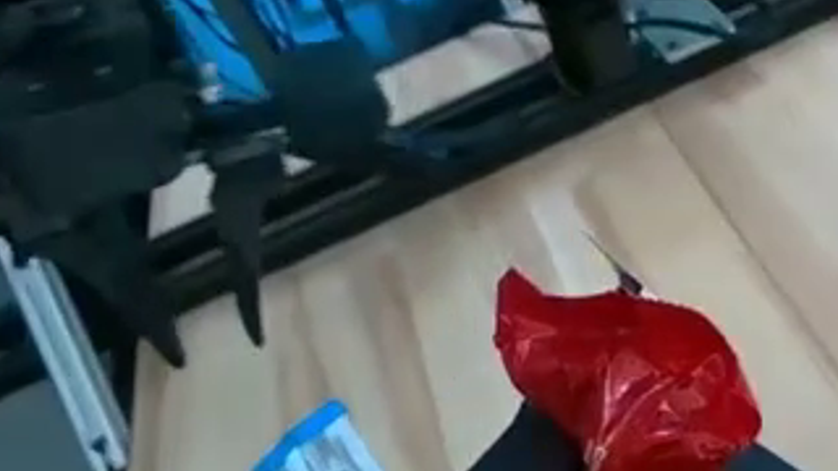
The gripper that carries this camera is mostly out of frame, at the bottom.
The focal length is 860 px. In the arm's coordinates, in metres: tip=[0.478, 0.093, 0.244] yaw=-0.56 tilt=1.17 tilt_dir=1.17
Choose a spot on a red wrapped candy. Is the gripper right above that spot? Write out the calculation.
Red wrapped candy: at (616, 399)
Spot straight below the gripper: (631, 444)
Offset right in the image ≈ 0.004 m
Offset up in the image ≈ -0.010 m (as if seen from straight overhead; perspective puts the point's pixel above the landing spot)
Image right, in the arm's axes = (cos(yaw), sin(yaw)) = (cos(-0.56), sin(-0.56)) = (0.847, -0.531)
Image up, in the arm's axes = (-sin(yaw), cos(yaw)) = (0.531, 0.847)
Move = offset right × image right + offset up × image up = 0.004 × (0.847, -0.531) + (-0.010) × (0.531, 0.847) = (-0.002, -0.011) m
Target = tip + move = (0.478, 0.093) + (-0.002, -0.011) = (0.476, 0.082) m
Distance to move = √((-0.002)² + (-0.011)²) = 0.011 m
Lined up (within 0.02 m)? 0.011 < 0.02, so yes
